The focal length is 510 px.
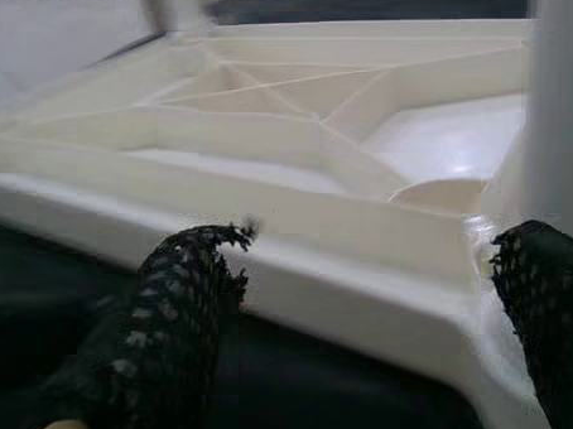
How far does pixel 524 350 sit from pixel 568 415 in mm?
15

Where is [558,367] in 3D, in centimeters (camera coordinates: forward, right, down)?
(7.4, 4.1, 2.3)

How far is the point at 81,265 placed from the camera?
0.224m

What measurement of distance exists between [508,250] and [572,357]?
0.025 meters

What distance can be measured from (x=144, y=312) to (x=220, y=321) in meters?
0.015

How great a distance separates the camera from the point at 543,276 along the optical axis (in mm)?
80

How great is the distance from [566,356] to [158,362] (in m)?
0.057

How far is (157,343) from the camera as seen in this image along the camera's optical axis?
68 mm

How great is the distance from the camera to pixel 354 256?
0.551 feet

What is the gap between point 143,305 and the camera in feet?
0.239

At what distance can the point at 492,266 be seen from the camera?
100 mm

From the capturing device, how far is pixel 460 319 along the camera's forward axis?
0.418ft

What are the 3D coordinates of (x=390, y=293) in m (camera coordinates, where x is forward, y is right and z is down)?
(0.147, 0.030, 0.023)

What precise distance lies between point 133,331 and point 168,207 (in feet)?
0.524

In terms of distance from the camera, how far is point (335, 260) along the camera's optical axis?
0.545 feet

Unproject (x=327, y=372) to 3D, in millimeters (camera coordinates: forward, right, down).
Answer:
(154, 13, 48)

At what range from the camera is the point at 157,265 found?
0.271 ft

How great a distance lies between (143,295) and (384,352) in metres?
0.096
